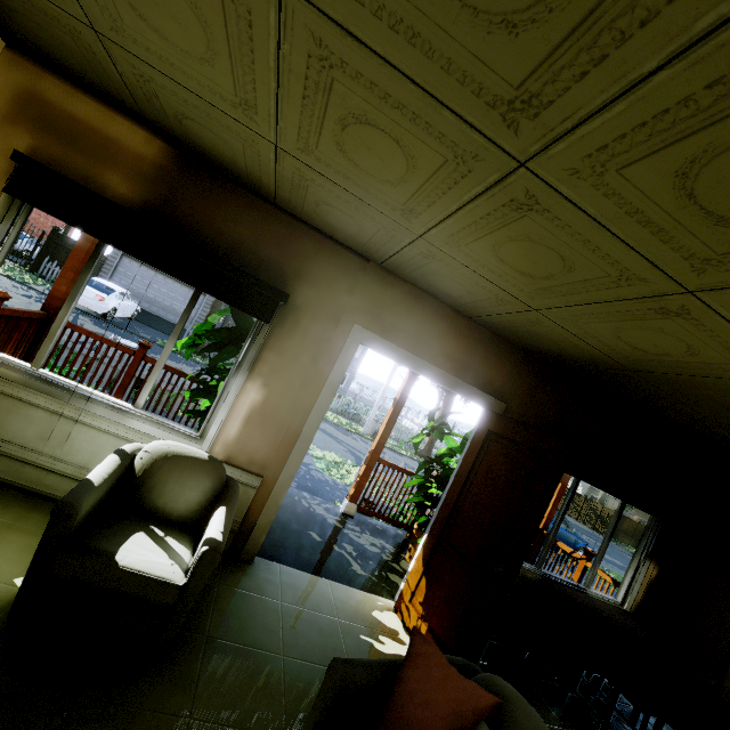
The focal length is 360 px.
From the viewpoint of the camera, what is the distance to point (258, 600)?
2719 millimetres

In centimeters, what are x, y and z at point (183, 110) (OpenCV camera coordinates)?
(-111, -155, 222)

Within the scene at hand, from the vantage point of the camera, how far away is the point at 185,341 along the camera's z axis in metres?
4.20

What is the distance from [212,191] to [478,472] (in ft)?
10.8

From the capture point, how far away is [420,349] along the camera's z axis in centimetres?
339

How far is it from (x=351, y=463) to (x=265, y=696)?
9.01m

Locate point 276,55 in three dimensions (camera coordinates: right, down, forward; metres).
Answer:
(-0.35, -1.23, 1.45)

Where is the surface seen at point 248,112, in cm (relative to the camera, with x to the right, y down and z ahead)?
(-61, -133, 192)

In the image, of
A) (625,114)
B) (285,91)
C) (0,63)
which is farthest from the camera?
(0,63)

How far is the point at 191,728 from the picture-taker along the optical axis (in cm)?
170

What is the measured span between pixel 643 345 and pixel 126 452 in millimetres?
3373

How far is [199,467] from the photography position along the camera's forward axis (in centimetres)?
239

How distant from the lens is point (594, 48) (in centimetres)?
92

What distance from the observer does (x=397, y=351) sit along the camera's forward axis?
131 inches

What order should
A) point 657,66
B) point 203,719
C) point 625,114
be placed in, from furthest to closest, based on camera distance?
1. point 203,719
2. point 625,114
3. point 657,66

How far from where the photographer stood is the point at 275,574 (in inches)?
123

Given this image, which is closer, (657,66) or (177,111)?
(657,66)

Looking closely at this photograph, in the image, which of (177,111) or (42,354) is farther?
(42,354)

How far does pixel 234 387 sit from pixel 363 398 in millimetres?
42607

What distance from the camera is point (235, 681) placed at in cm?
202

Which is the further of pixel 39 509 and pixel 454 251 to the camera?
pixel 39 509

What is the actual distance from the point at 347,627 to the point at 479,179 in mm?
3236

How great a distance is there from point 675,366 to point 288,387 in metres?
2.81
